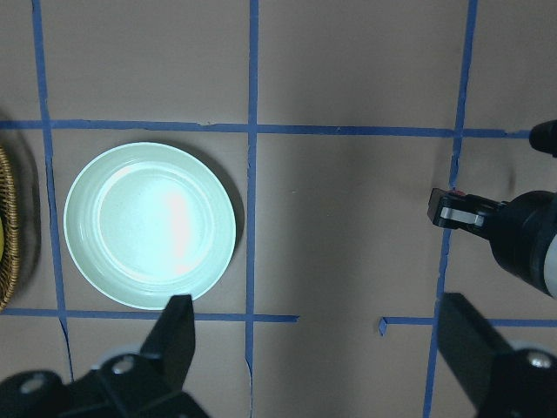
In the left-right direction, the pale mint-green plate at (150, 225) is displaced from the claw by 18.2 cm to the left.
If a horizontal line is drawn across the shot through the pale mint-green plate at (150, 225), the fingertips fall below it.
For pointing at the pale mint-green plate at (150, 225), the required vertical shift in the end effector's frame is down.
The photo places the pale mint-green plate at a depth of 49.0 cm.
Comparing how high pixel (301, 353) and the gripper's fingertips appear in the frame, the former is lower.
